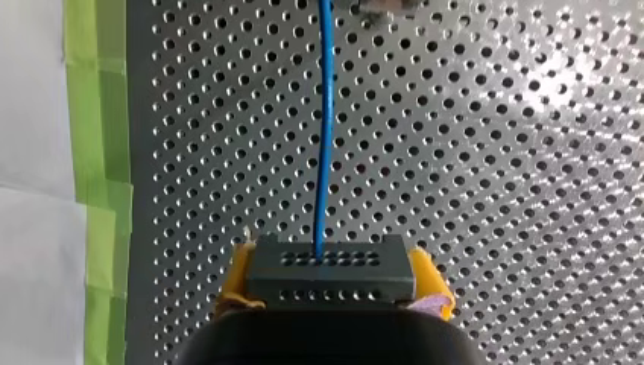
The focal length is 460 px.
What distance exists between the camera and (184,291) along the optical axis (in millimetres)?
423

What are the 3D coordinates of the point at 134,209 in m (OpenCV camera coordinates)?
(-0.166, 0.012, 0.402)

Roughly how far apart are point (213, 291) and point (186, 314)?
38 mm

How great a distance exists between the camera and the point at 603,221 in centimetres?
37.4

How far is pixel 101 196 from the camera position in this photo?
1.314 feet

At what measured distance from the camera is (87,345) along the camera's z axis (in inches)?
17.77

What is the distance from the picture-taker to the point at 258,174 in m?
0.38

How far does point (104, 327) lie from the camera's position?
1.453 feet

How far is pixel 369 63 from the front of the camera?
0.35 meters

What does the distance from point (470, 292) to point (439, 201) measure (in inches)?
3.52

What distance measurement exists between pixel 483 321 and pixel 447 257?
0.07 meters

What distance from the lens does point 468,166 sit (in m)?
0.37

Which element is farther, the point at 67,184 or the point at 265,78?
the point at 67,184

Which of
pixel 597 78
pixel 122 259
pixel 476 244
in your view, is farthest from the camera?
pixel 122 259

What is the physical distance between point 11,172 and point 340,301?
405mm

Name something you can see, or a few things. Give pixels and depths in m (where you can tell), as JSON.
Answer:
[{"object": "dark connector", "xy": [334, 286], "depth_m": 0.109}, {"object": "blue cable", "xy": [325, 114]}]

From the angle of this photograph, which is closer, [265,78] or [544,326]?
[265,78]

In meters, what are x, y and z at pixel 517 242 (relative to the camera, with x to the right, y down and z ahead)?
(0.161, 0.039, 0.383)
